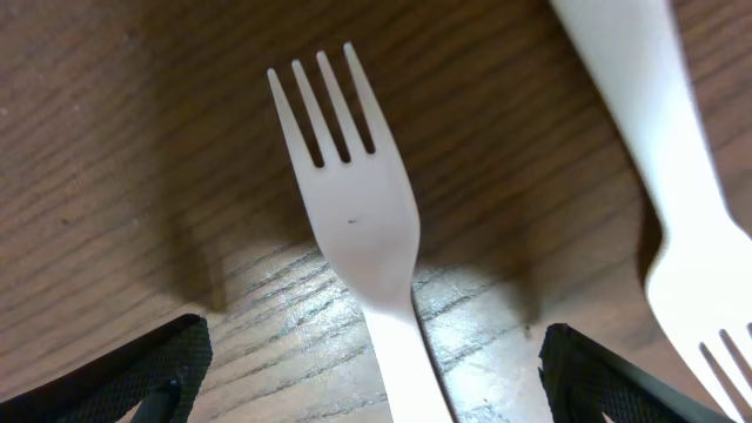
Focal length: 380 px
Measured along the approach axis, the fingertips are short of the white plastic utensil located at column 623, row 33 by 16 mm.
The lateral and vertical move bringing the gripper in line with the white plastic fork located at column 358, row 200 is 3 mm left and 35 mm up.
With respect to the fingers, the white plastic utensil located at column 623, row 33 is located on the right.
The approach depth from the fingertips to the white plastic fork located at column 358, row 200 is about 13 mm.
The gripper-frame vertical offset from the gripper line to the white plastic utensil located at column 623, row 33 comes out to 72 mm up.
